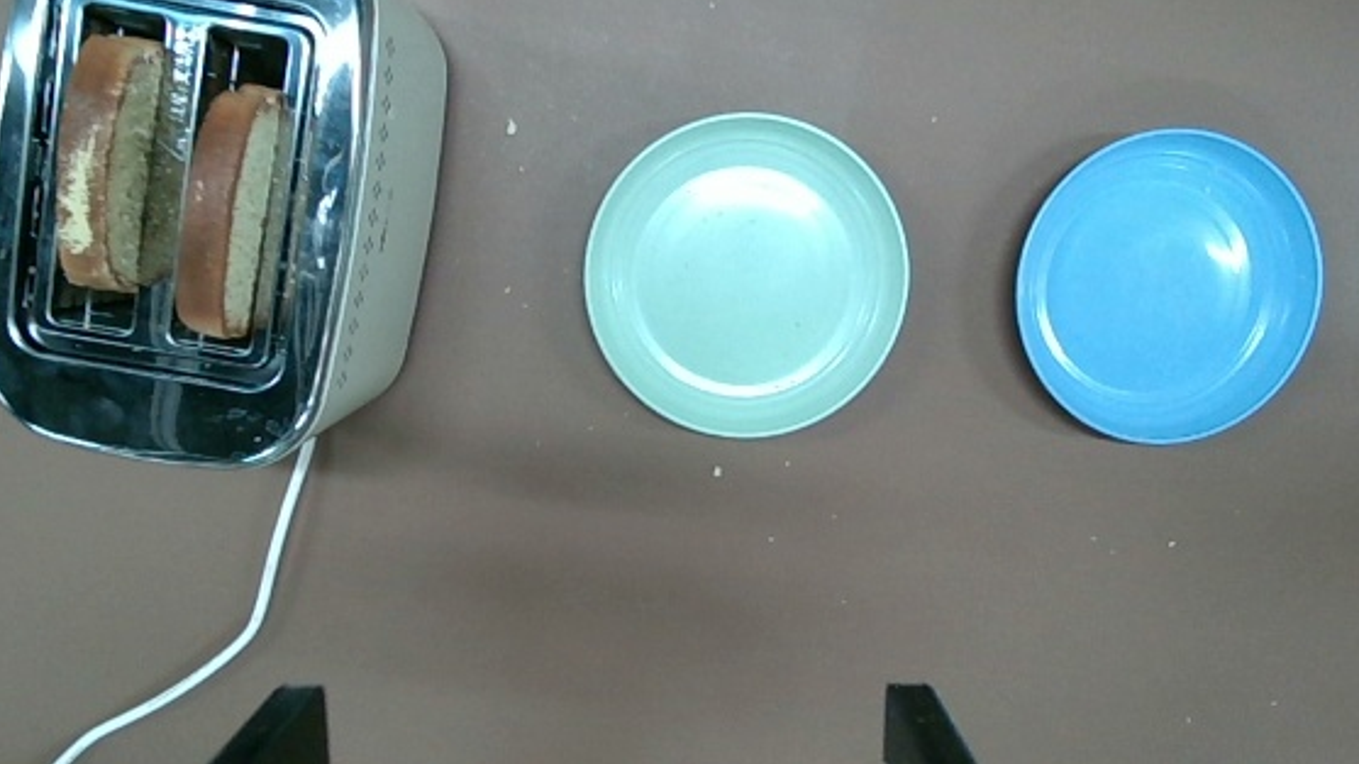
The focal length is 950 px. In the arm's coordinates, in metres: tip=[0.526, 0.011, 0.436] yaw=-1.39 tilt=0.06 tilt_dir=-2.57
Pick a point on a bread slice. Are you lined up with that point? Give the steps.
Bread slice: pixel (106, 130)
Spot straight below the gripper: (636, 346)
Gap right in the image ≈ -0.197 m
Gap up in the image ≈ 0.119 m
Image right, in the arm's axes = (cos(yaw), sin(yaw)) = (cos(-1.39), sin(-1.39)) = (0.180, -0.984)
Image up, in the arm's axes = (-sin(yaw), cos(yaw)) = (0.984, 0.180)
Move = gap right × image right + gap up × image up = -0.197 × (0.180, -0.984) + 0.119 × (0.984, 0.180) = (0.082, 0.215) m
New position = tip + move = (0.526, 0.011) + (0.082, 0.215) = (0.608, 0.226) m
Distance to move = √(0.082² + 0.215²) = 0.230 m
Lined up (within 0.02 m)? 0.230 ≥ 0.02, so no
